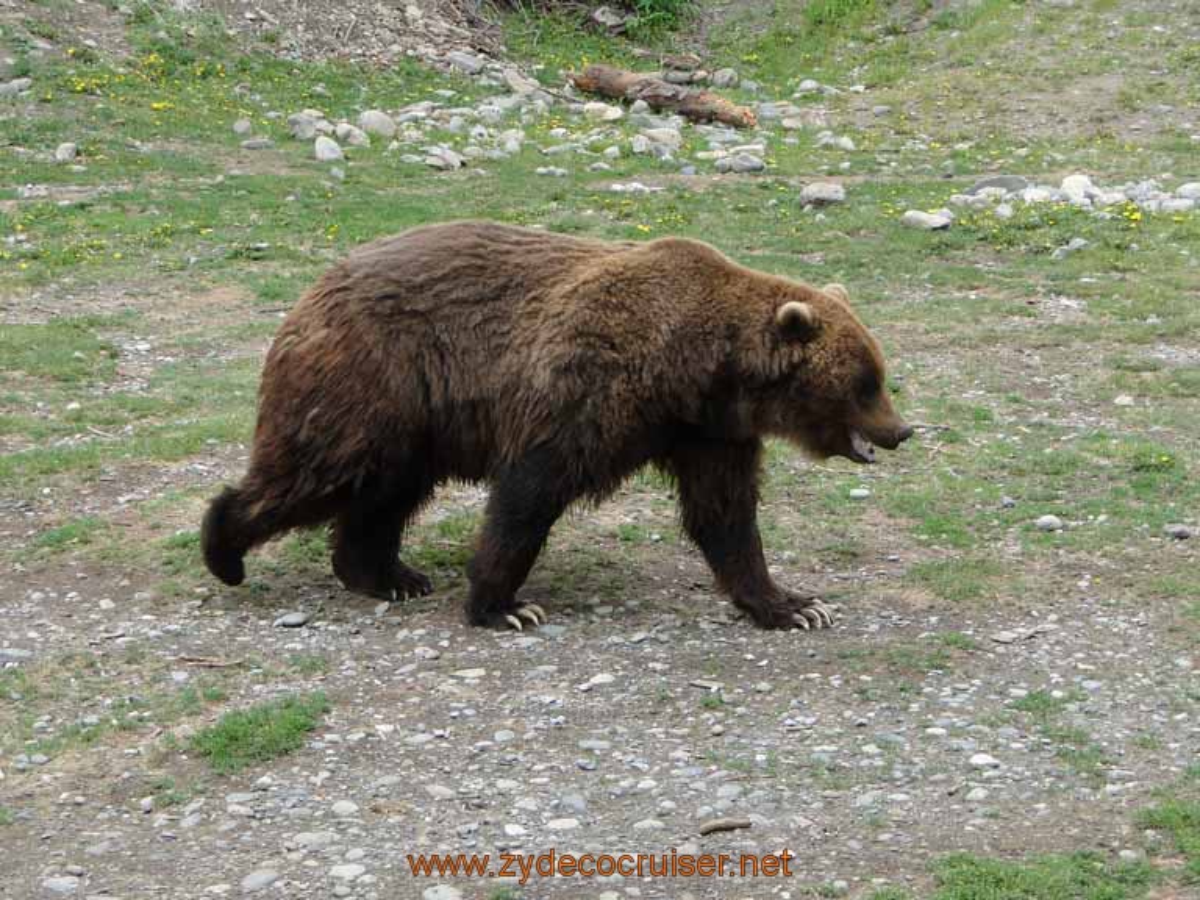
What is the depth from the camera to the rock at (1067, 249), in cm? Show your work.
Edge pixels: (1051, 256), (1087, 239)
Real size across the view ~ 33.7 cm
Size in the image = sqrt((1087 - 1051)**2 + (256 - 239)**2) = 40 px
Focal length ~ 1610 px
Distance = focal length * real size / size in the image = 1610 * 33.7 / 40 = 1356.4 cm
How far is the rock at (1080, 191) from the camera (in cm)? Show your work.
Edge pixels: (1059, 188), (1096, 188)
Real size across the view ~ 35.6 cm
Size in the image = 1096 - 1059 = 37 px
Distance = focal length * real size / size in the image = 1610 * 35.6 / 37 = 1549.1 cm
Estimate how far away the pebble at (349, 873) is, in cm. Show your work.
Edge pixels: (329, 874), (365, 869)
Real size across the view ~ 11.8 cm
Size in the image = sqrt((365 - 329)**2 + (874 - 869)**2) = 36 px
Distance = focal length * real size / size in the image = 1610 * 11.8 / 36 = 527.7 cm
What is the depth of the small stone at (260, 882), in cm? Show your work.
Edge pixels: (240, 885), (279, 875)
Real size across the view ~ 12.8 cm
Size in the image = sqrt((279 - 240)**2 + (885 - 875)**2) = 40 px
Distance = focal length * real size / size in the image = 1610 * 12.8 / 40 = 515.2 cm
